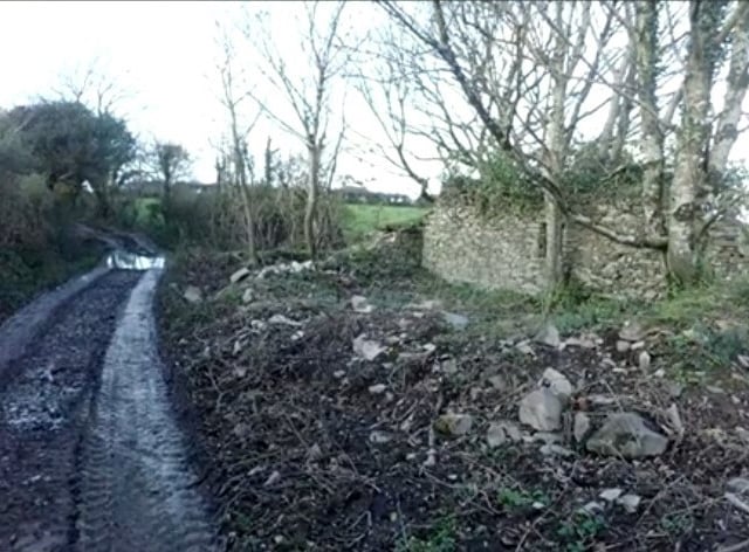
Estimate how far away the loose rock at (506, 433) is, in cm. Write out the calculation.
Opposite edges: (486, 434), (523, 434)
Real size ≈ 26.6 cm
Apparent size = 523 - 486 = 37 px
Focal length ≈ 640 px
Distance from the camera = focal length · real size / apparent size = 640 · 26.6 / 37 = 460.1 cm
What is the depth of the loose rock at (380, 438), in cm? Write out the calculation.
Opposite edges: (368, 436), (392, 438)
Real size ≈ 19.0 cm
Apparent size = √((392 - 368)² + (438 - 436)²) = 24 px
Distance from the camera = focal length · real size / apparent size = 640 · 19.0 / 24 = 506.7 cm
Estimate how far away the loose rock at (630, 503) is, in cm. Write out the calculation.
Opposite edges: (616, 501), (641, 501)
Real size ≈ 14.0 cm
Apparent size = 641 - 616 = 25 px
Distance from the camera = focal length · real size / apparent size = 640 · 14.0 / 25 = 358.4 cm
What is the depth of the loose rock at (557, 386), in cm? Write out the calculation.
Opposite edges: (542, 372), (573, 395)
Real size ≈ 29.9 cm
Apparent size = √((573 - 542)² + (395 - 372)²) = 39 px
Distance from the camera = focal length · real size / apparent size = 640 · 29.9 / 39 = 490.7 cm
